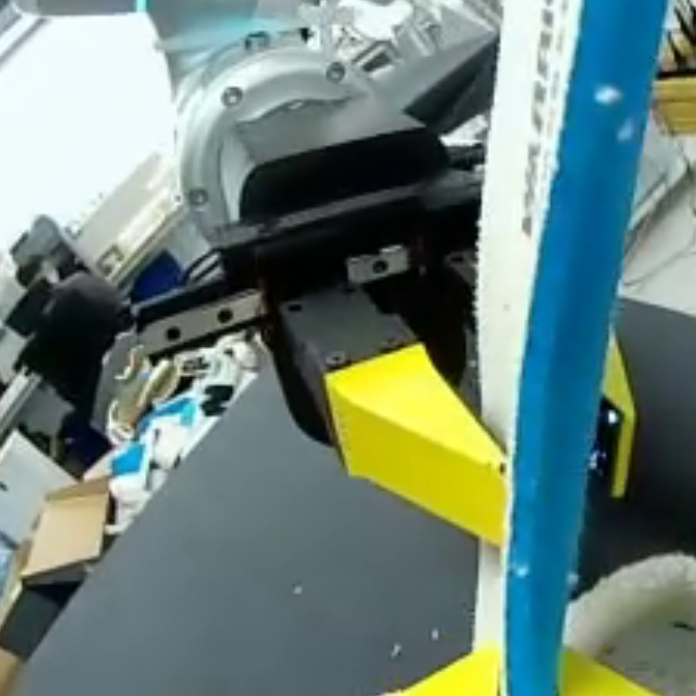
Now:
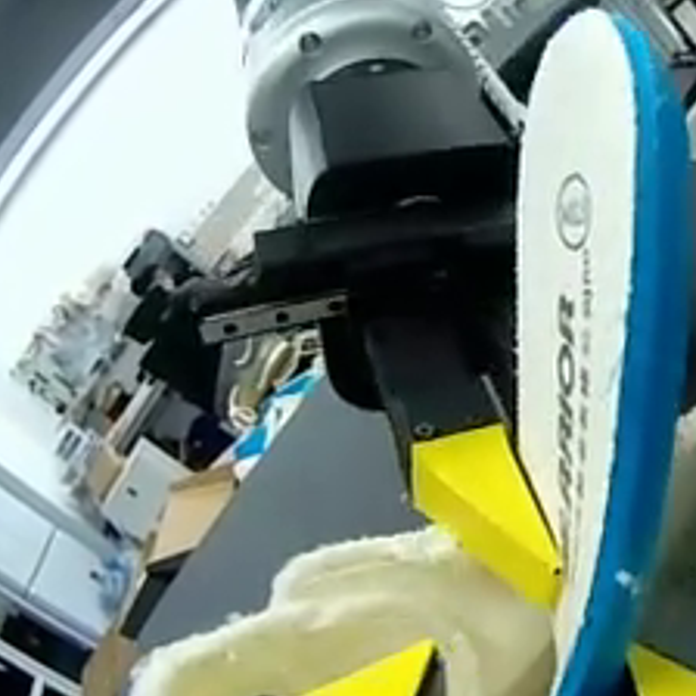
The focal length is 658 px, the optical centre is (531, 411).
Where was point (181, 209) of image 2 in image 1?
[73, 202]
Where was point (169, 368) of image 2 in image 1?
[48, 365]
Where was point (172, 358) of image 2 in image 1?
[53, 357]
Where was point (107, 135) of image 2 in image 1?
[11, 112]
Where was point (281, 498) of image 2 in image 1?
[174, 555]
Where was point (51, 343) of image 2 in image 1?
out of view
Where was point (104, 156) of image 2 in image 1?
[5, 134]
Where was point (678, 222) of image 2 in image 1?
moved
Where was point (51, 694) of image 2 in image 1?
out of view
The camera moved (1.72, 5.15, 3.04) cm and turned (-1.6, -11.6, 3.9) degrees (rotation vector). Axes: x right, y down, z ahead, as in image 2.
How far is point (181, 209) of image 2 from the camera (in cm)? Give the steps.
Match in image 1: (73, 202)
Lens distortion: too large to triangulate
Depth by eye ~ 397.6 cm
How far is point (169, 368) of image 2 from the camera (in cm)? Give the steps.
Match in image 1: (48, 365)
Lens distortion: too large to triangulate
Depth by eye ~ 288.4 cm
